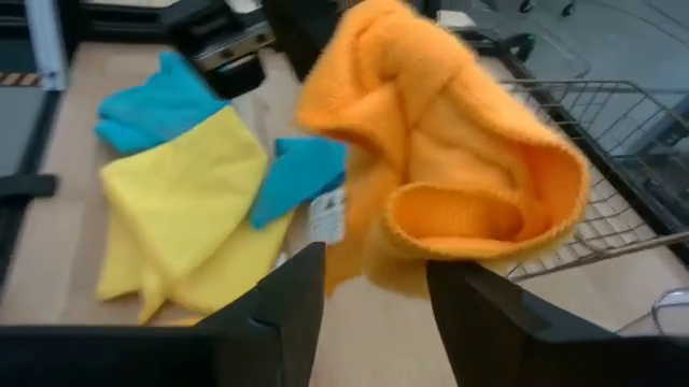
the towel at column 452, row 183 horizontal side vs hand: right
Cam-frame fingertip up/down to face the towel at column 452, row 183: up
